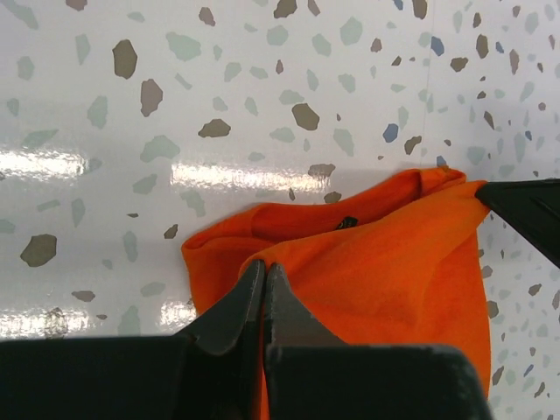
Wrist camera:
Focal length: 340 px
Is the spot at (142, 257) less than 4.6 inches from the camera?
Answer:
nope
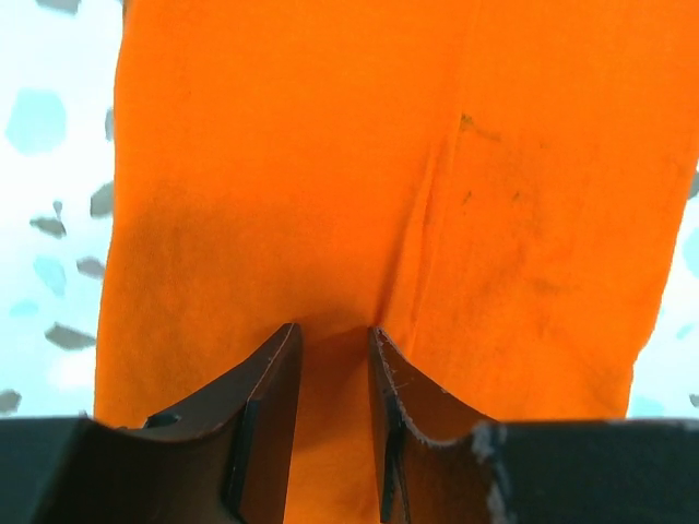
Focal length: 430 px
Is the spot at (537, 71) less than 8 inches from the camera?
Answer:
yep
